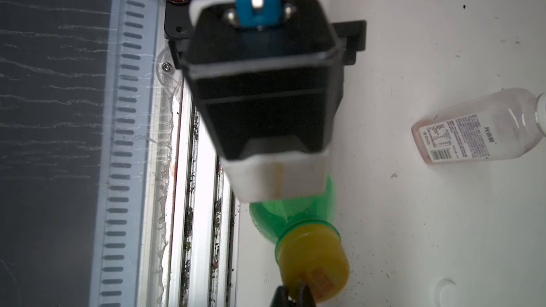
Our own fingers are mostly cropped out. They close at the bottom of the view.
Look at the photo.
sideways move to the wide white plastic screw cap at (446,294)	0.225 meters to the right
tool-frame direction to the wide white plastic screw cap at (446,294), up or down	down
